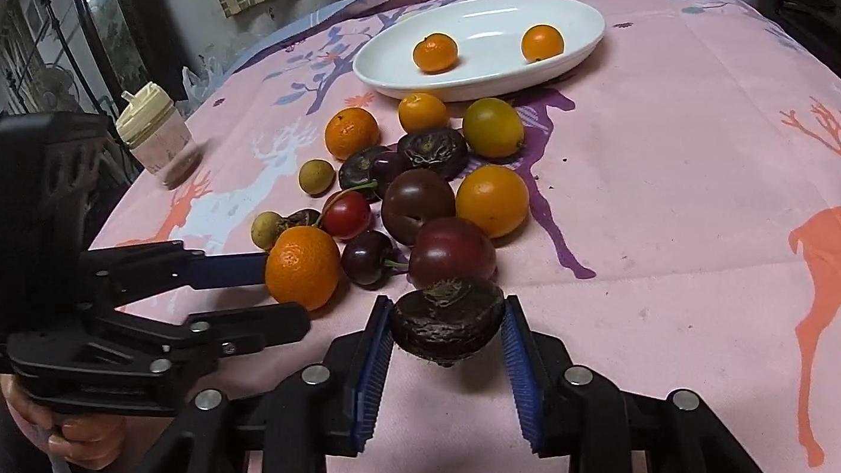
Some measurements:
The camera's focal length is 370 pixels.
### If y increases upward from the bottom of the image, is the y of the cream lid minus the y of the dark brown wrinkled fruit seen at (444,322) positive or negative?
Positive.

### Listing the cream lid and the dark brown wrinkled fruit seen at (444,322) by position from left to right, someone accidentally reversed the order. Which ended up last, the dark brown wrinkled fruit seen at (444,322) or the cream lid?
The cream lid.

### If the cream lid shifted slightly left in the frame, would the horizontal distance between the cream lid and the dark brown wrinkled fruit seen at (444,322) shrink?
No.

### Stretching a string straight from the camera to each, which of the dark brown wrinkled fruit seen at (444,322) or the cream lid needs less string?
The dark brown wrinkled fruit.

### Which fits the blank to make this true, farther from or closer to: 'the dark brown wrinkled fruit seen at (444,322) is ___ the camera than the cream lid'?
Closer to.

